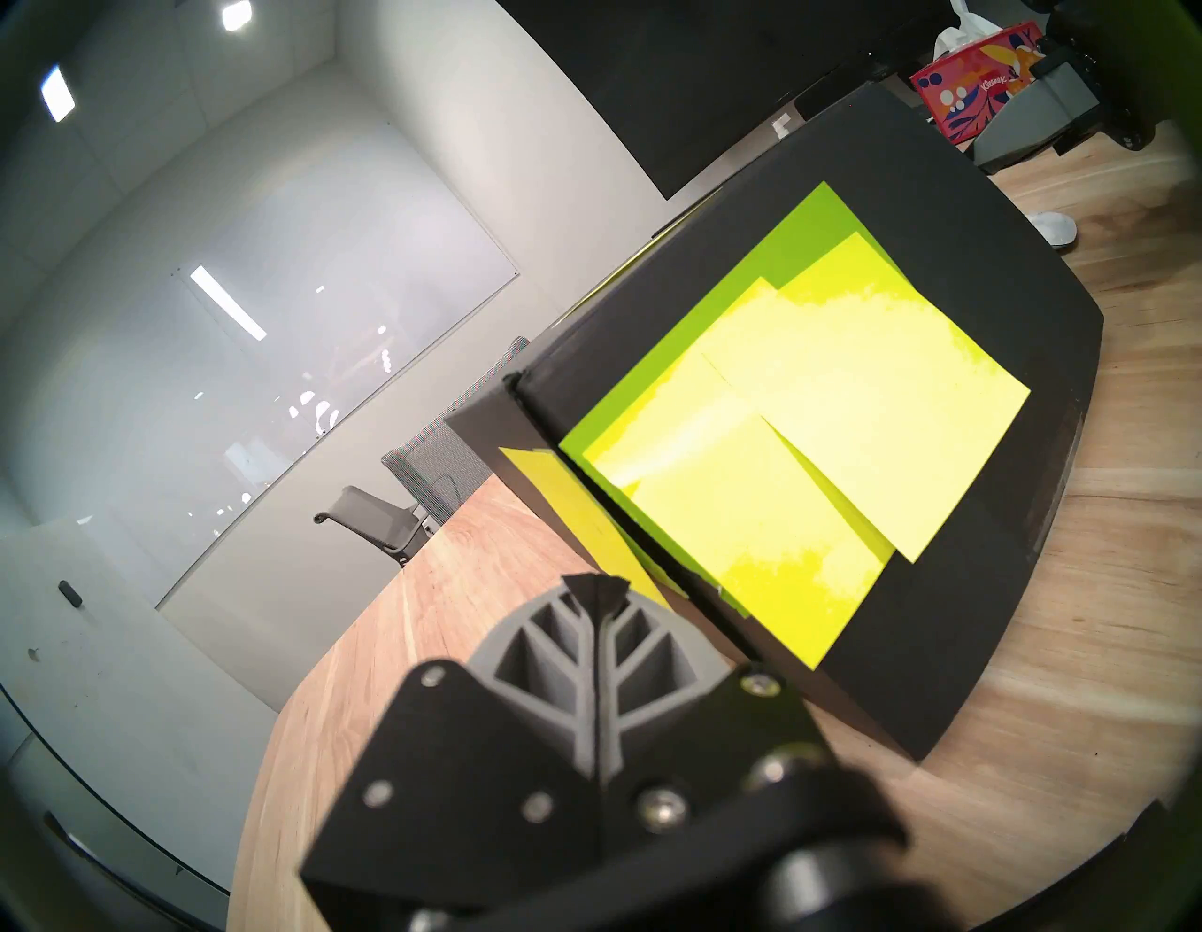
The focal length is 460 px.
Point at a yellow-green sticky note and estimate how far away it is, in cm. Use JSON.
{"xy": [886, 396], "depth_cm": 11.9}
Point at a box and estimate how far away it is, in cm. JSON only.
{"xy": [920, 639], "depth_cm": 11.2}
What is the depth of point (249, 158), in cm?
209.0
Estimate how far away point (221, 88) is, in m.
1.752
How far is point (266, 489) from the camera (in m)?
2.213
